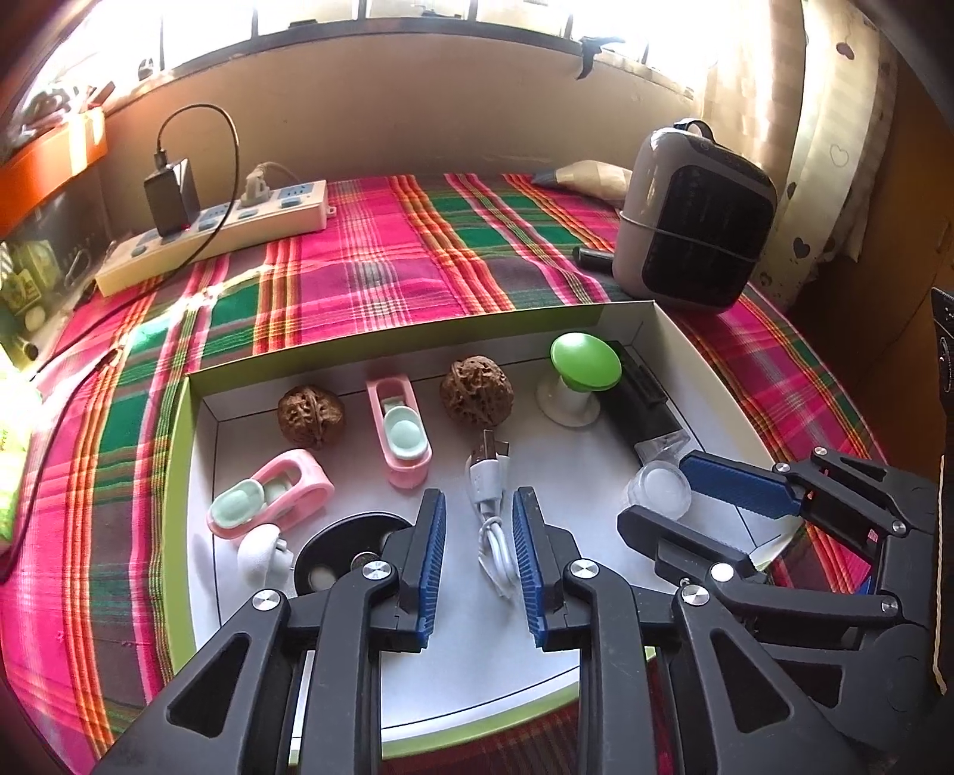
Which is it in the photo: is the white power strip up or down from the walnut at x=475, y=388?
up
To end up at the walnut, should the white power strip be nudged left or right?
right
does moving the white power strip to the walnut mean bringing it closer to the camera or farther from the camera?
closer
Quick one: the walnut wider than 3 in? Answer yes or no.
no
